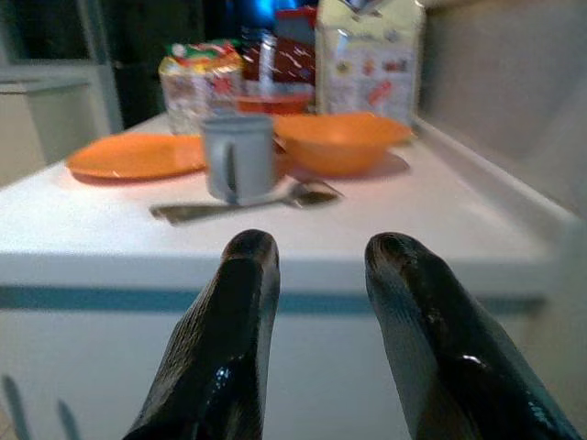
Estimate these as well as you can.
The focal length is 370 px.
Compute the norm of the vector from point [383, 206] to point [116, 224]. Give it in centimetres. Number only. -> 26.0
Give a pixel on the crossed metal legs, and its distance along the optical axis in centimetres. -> not in this picture
